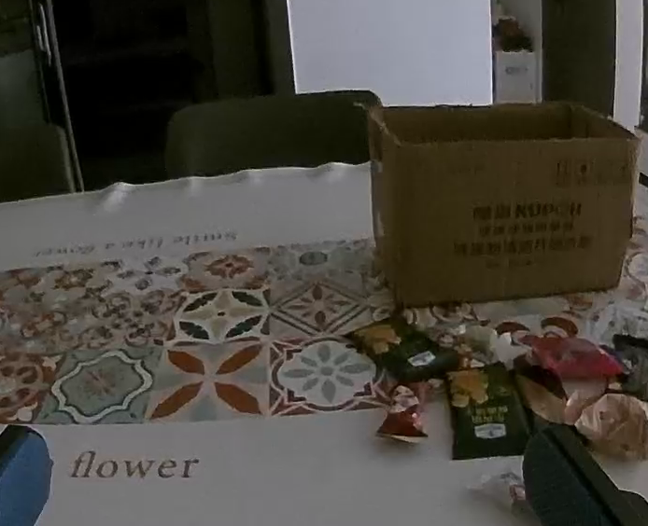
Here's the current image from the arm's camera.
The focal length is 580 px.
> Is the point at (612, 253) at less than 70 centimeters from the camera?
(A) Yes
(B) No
A
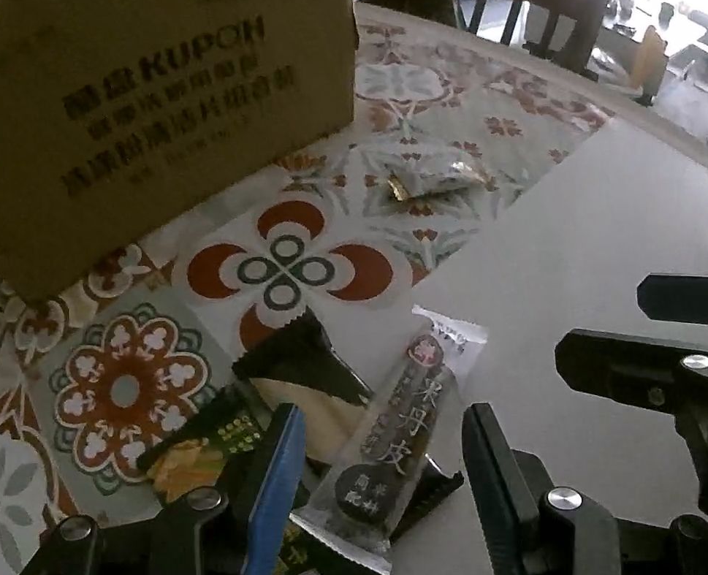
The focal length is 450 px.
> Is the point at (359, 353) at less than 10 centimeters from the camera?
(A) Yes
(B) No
B
